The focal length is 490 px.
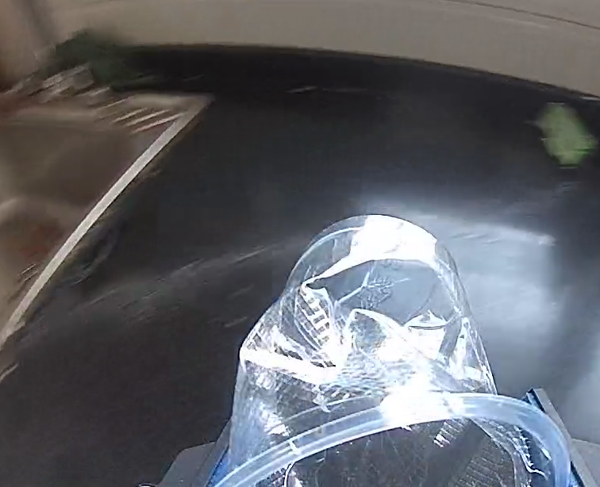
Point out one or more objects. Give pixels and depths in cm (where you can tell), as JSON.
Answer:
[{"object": "crumpled clear plastic cup", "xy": [367, 391]}, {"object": "steel sink", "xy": [6, 207], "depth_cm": 71.8}]

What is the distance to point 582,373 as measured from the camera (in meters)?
0.260

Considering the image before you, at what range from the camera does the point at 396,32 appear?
465 mm

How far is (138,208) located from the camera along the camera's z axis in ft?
1.387

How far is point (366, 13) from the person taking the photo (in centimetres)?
46.4

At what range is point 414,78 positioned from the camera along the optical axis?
480 millimetres

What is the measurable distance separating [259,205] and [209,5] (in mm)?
291

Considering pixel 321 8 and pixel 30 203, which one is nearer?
pixel 321 8

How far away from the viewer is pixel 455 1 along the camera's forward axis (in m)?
0.414

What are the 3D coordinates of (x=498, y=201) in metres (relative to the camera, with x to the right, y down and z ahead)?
(0.161, -0.037, 0.376)

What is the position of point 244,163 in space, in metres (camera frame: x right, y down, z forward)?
(-0.052, -0.074, 0.448)

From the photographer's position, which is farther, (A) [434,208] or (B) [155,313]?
(A) [434,208]

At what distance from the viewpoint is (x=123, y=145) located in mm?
526

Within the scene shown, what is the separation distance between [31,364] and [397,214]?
1.006 feet

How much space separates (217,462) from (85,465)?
0.234 m

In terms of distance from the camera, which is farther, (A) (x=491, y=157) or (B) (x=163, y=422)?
(A) (x=491, y=157)

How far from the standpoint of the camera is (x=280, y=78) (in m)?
0.547

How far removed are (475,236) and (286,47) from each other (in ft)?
1.050
